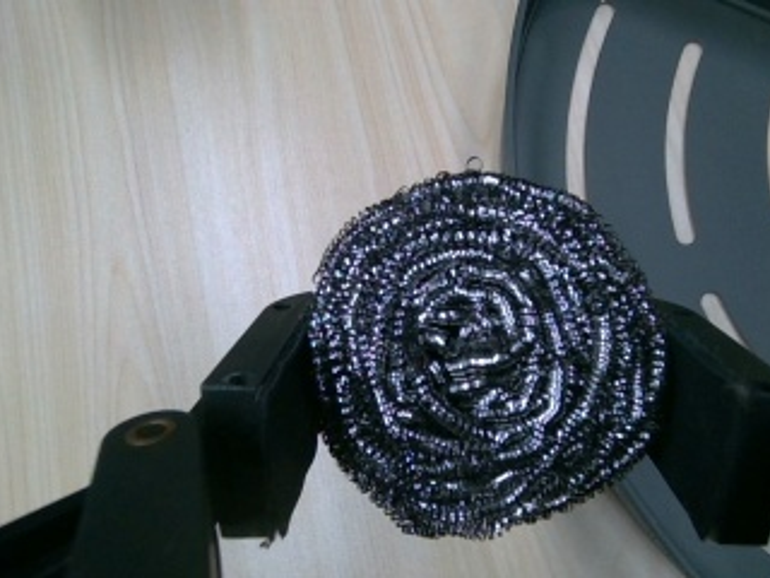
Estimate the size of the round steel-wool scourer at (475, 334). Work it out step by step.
Actual size ≈ 5.3 cm
Edges: (419, 184), (543, 515)
Apparent size = sqrt((543 - 419)^2 + (515 - 184)^2) = 353 px
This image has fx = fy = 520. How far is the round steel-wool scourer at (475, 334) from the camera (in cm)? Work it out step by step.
Depth = focal length * actual size / apparent size = 520 * 5.3 / 353 = 7.8 cm
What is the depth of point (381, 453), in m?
0.077
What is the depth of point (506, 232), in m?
0.078
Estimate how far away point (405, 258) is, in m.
0.079
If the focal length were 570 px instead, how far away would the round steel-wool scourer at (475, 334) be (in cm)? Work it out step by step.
Depth = focal length * actual size / apparent size = 570 * 5.3 / 353 = 8.6 cm
